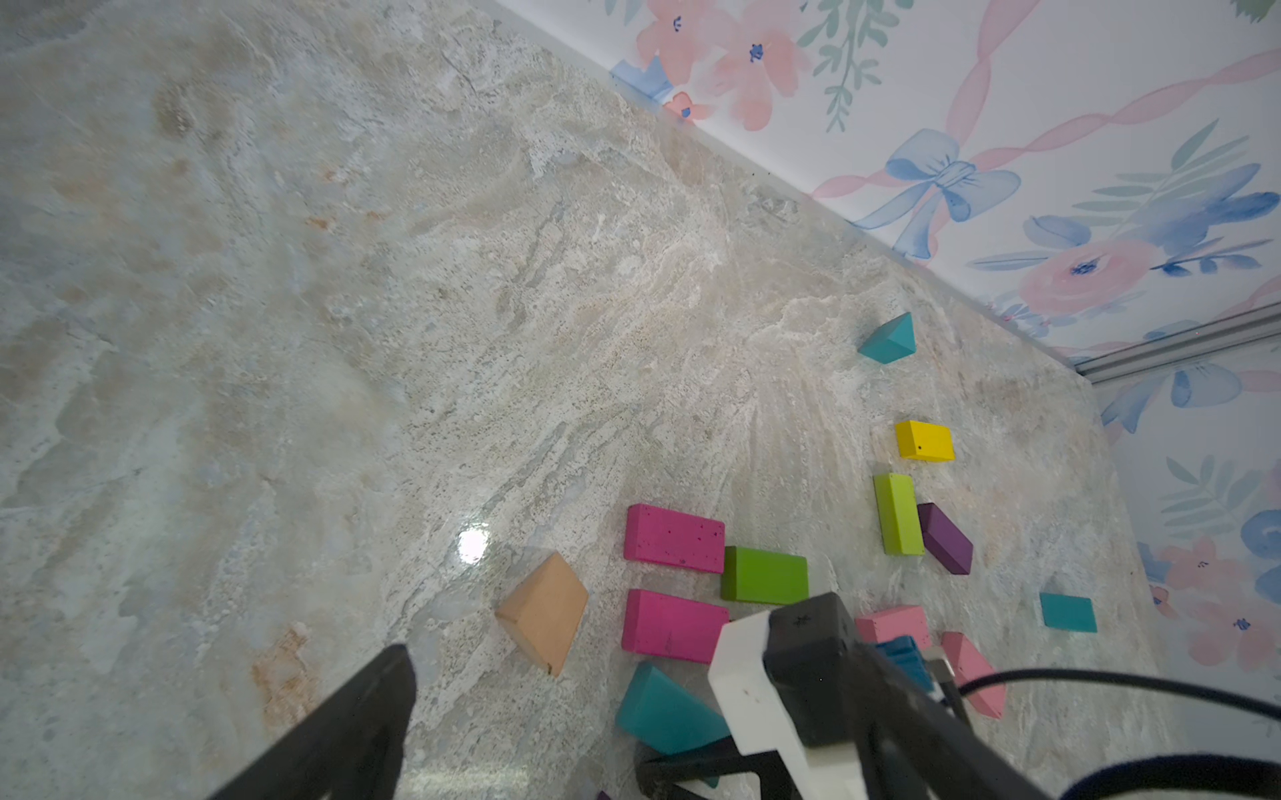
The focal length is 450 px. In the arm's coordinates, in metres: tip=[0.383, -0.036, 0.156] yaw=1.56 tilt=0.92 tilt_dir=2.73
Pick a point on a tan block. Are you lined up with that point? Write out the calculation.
Tan block: pixel (540, 615)
Going straight down, the gripper lands at: (513, 625)
Offset right in the image ≈ 0.013 m
Offset up in the image ≈ 0.003 m
Image right, in the arm's axes = (cos(yaw), sin(yaw)) = (cos(1.56), sin(1.56)) = (0.011, 1.000)
Image up, in the arm's axes = (-sin(yaw), cos(yaw)) = (-1.000, 0.011)
Move = offset right * image right + offset up * image up = 0.013 * (0.011, 1.000) + 0.003 * (-1.000, 0.011) = (-0.003, 0.013) m
Target = tip + move = (0.383, -0.036) + (-0.003, 0.013) = (0.380, -0.023) m
Length of the move = sqrt((-0.003)^2 + 0.013^2) = 0.013 m
Lined up (within 0.02 m)? 0.013 < 0.02, so yes
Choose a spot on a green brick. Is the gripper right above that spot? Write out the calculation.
Green brick: pixel (762, 576)
Going straight down, the gripper lands at: (513, 625)
Offset right in the image ≈ 0.158 m
Offset up in the image ≈ 0.019 m
Image right, in the arm's axes = (cos(yaw), sin(yaw)) = (cos(1.56), sin(1.56)) = (0.011, 1.000)
Image up, in the arm's axes = (-sin(yaw), cos(yaw)) = (-1.000, 0.011)
Move = offset right * image right + offset up * image up = 0.158 * (0.011, 1.000) + 0.019 * (-1.000, 0.011) = (-0.017, 0.158) m
Target = tip + move = (0.383, -0.036) + (-0.017, 0.158) = (0.366, 0.122) m
Length of the move = sqrt((-0.017)^2 + 0.158^2) = 0.159 m
Lined up (within 0.02 m)? 0.159 >= 0.02, so no
